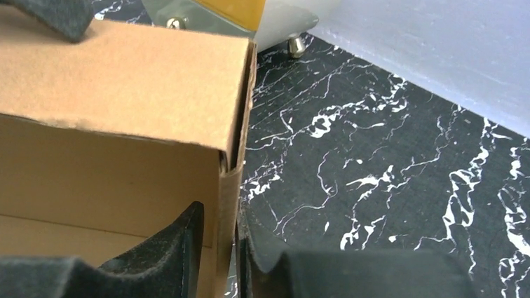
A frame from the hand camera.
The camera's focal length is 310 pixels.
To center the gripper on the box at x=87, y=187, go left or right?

Confirmed: left.

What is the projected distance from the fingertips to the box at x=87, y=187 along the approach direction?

Close to 3.5 centimetres.

